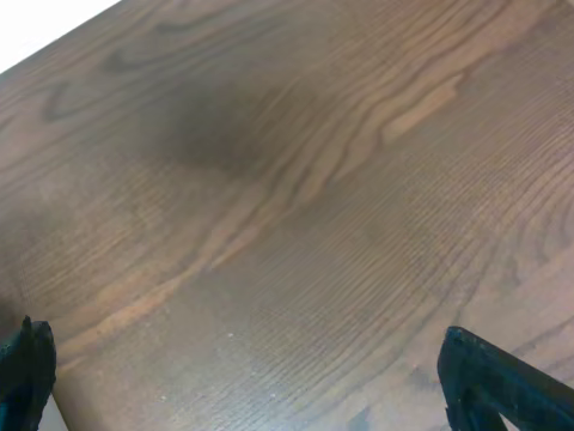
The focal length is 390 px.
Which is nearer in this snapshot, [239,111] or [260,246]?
[260,246]

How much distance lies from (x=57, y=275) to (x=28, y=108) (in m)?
0.206

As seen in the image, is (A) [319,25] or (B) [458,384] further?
(A) [319,25]

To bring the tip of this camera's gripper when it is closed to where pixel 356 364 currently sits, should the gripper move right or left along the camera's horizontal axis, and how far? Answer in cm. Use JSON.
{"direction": "right", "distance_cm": 7.2}

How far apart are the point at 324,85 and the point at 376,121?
7.0 centimetres

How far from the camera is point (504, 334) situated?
368 mm

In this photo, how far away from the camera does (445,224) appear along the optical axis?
395mm

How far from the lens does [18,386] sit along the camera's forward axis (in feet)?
0.246

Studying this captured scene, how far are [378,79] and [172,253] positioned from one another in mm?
291

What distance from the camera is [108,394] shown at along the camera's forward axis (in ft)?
1.120

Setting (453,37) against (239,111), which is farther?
(453,37)

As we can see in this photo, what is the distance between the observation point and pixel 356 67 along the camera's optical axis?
444 millimetres

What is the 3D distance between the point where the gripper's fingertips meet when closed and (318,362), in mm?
281

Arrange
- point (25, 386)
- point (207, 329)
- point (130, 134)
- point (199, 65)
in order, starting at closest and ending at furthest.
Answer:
point (25, 386) < point (207, 329) < point (130, 134) < point (199, 65)

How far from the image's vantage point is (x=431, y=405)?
350 millimetres

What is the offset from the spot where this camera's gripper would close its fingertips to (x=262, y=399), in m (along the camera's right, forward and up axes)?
(-0.012, 0.251, -0.129)

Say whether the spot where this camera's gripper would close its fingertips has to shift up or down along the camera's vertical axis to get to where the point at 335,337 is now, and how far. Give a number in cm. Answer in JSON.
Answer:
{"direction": "down", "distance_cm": 7.7}

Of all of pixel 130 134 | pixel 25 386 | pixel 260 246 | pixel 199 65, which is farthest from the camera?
pixel 199 65

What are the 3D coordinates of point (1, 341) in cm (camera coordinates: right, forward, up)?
(-27.9, 35.0, -12.4)

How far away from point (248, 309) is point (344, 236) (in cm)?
11.8

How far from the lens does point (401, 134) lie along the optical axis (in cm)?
42.2

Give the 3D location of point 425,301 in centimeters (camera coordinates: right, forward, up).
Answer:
(12.6, 37.4, -7.9)

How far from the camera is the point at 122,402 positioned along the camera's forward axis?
340 mm

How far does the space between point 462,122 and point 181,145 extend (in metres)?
0.299

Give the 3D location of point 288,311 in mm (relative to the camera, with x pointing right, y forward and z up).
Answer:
(1, 367, -90)

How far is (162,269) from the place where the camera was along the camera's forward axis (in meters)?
0.374

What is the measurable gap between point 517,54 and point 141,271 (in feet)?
1.532
